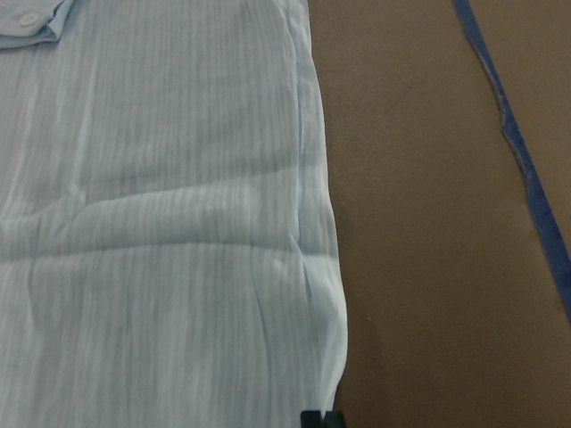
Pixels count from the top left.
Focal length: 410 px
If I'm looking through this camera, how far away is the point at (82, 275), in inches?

That's 7.6 inches.

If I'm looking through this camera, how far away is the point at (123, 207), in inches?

That's 8.1 inches.

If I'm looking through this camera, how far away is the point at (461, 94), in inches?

That's 8.7 inches.

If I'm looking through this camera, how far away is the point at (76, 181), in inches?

That's 8.4 inches.

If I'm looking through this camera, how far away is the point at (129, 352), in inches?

That's 6.9 inches.

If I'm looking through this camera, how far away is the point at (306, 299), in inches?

That's 7.0 inches.

